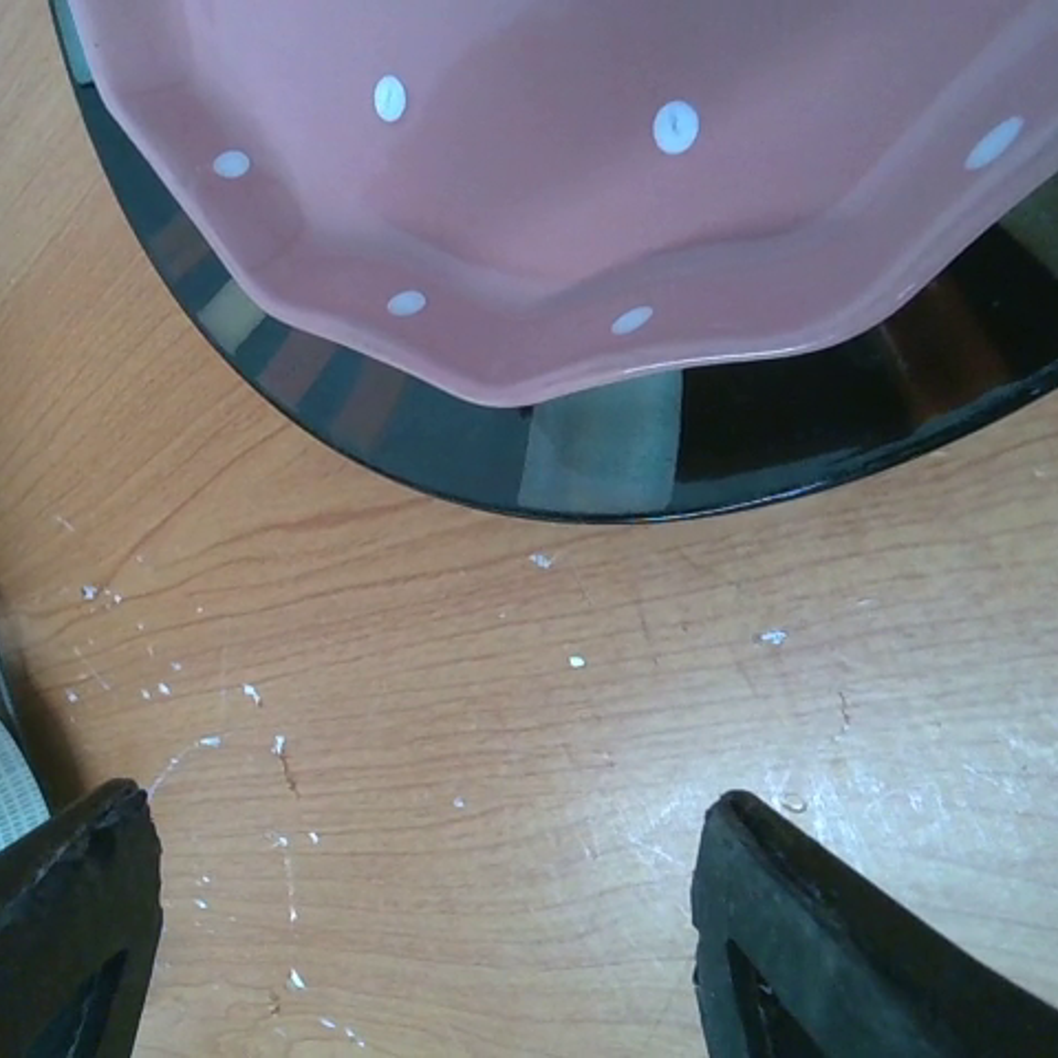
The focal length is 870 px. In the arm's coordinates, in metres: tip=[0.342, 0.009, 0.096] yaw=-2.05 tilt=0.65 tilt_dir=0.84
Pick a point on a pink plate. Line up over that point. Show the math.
Pink plate: pixel (523, 199)
Going straight down, the gripper lands at: (709, 573)
Gap right in the picture ~ -0.025 m
Gap up in the picture ~ 0.066 m
Picture right, in the arm's axes = (cos(yaw), sin(yaw)) = (cos(-2.05), sin(-2.05)) = (-0.461, -0.887)
Picture up, in the arm's axes = (-sin(yaw), cos(yaw)) = (0.887, -0.461)
Move = gap right * picture right + gap up * picture up = -0.025 * (-0.461, -0.887) + 0.066 * (0.887, -0.461) = (0.070, -0.008) m
Goal = tip + move = (0.342, 0.009) + (0.070, -0.008) = (0.412, 0.001) m
Length of the move = sqrt(0.070**2 + (-0.008)**2) = 0.070 m
Lined up to begin with (within 0.02 m)? 0.070 >= 0.02, so no
